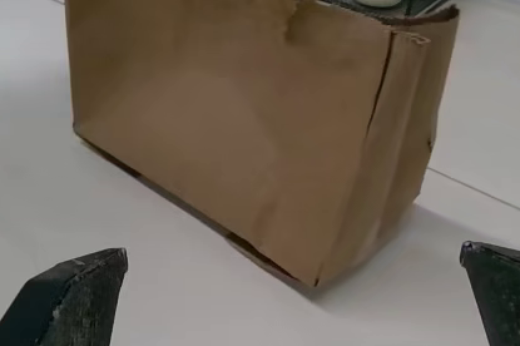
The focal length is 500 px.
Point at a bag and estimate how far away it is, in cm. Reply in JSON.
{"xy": [282, 112], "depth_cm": 23.5}
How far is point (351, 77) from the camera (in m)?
0.209
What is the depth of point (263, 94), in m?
0.239
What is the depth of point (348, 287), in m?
0.258
